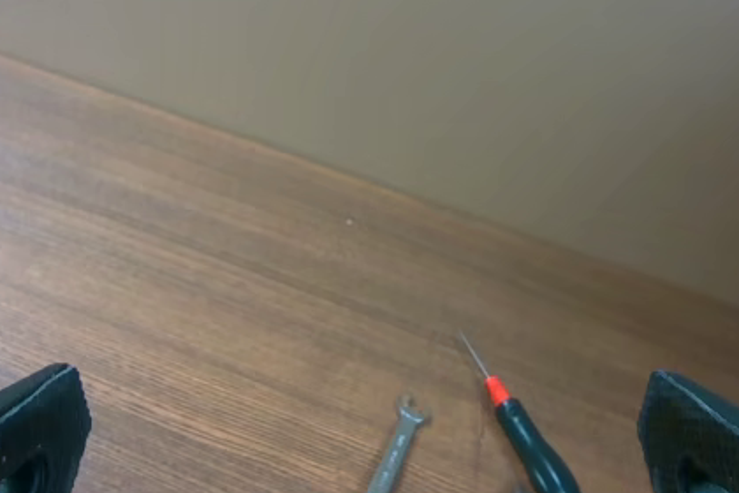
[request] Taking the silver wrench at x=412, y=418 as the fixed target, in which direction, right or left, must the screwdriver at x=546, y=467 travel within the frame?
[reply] left
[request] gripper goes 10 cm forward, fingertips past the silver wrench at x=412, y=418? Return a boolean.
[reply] false
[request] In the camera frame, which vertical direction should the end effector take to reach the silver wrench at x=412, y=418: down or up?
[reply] down
